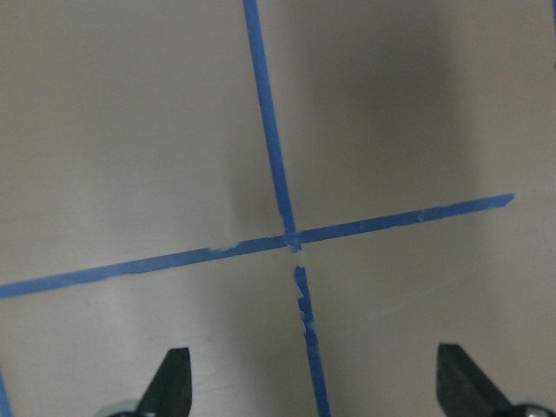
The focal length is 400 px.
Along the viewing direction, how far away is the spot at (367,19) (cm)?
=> 30.5 cm
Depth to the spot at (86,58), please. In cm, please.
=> 28.6 cm
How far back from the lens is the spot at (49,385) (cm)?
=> 30.5 cm
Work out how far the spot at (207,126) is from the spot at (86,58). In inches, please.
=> 3.8 in
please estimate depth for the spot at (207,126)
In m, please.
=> 0.299 m
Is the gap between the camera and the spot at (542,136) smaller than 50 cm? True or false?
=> true
